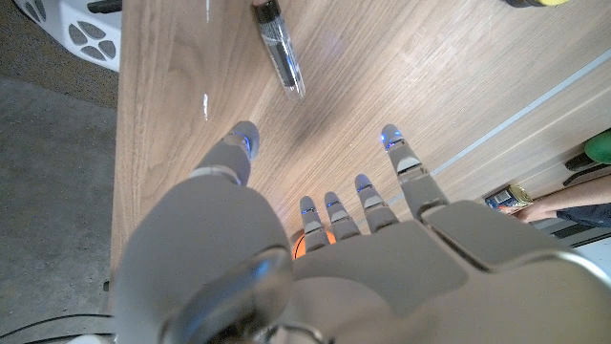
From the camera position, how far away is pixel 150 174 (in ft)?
0.872

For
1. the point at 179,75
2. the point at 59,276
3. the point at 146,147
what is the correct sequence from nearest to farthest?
the point at 179,75, the point at 146,147, the point at 59,276

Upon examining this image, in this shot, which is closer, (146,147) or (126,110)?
(126,110)

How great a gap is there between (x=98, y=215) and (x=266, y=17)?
3.597ft

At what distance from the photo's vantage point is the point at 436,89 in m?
0.250

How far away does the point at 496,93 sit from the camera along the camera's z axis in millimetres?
277

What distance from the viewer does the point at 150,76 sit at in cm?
18.1

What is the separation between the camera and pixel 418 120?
0.942 ft

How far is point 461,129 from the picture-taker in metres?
0.321

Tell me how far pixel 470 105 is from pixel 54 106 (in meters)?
1.463

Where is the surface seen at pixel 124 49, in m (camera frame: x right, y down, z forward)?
(-0.140, -0.095, 0.163)

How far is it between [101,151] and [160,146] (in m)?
1.040

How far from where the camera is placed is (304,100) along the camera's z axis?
0.227m

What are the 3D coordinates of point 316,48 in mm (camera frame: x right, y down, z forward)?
(9, -110, 188)

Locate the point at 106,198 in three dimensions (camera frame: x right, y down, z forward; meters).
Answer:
(-0.842, 0.061, 0.891)

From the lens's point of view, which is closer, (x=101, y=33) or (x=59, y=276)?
(x=101, y=33)

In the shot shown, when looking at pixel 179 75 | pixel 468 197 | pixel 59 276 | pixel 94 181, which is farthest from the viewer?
pixel 94 181

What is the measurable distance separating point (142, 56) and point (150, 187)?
0.171m

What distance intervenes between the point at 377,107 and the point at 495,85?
154 millimetres

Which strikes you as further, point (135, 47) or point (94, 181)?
point (94, 181)

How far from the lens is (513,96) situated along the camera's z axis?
0.289m

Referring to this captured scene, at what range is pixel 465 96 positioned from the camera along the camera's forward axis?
0.270m

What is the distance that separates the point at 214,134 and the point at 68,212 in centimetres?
98.9
